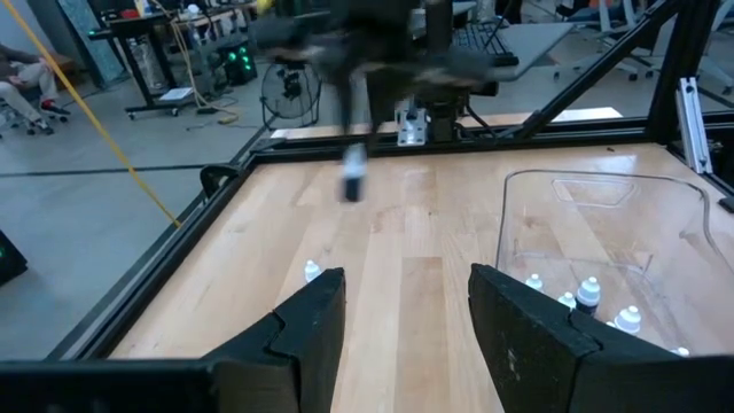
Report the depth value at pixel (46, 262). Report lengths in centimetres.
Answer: 202.5 cm
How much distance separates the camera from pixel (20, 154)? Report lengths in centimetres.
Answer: 354.1 cm
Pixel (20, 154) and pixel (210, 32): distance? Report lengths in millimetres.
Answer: 2198 mm
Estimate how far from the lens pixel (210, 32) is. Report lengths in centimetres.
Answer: 400.7 cm
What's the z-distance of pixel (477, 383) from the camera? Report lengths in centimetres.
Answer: 31.9 cm
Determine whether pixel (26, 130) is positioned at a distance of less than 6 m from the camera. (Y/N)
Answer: Y
